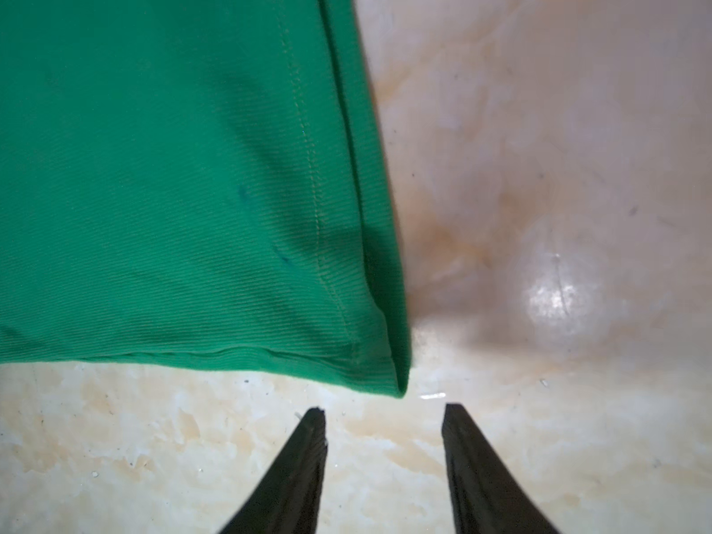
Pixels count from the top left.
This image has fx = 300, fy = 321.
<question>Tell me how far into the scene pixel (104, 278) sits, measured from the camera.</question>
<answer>roughly 16.0 cm</answer>
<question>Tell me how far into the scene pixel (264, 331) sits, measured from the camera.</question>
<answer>roughly 13.3 cm</answer>
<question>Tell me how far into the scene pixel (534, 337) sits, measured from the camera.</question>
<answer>roughly 10.2 cm</answer>
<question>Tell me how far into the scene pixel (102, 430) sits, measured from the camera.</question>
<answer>roughly 22.1 cm</answer>
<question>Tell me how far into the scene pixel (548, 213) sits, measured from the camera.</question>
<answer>roughly 8.9 cm</answer>
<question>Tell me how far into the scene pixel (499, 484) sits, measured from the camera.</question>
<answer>roughly 6.2 cm</answer>
